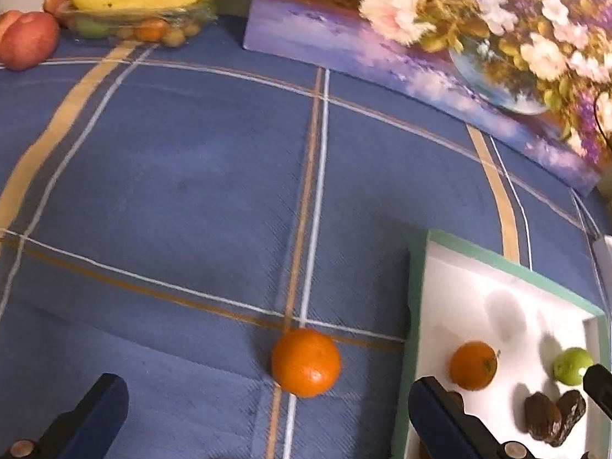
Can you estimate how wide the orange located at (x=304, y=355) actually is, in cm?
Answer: Something like 3.7 cm.
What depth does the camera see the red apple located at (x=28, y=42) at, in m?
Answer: Maybe 0.232 m.
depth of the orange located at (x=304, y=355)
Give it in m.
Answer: About 0.169 m from the camera.
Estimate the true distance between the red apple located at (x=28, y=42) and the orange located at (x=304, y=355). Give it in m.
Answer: Roughly 0.409 m.
